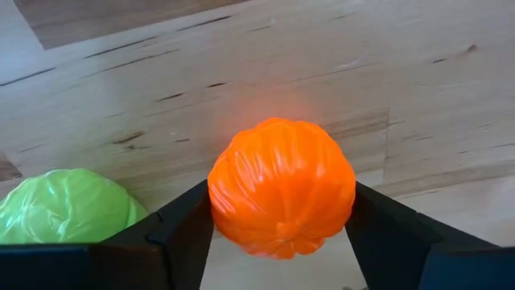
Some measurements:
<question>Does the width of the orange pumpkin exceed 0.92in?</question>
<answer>Yep.</answer>
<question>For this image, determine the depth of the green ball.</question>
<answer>Around 3.2in.</answer>
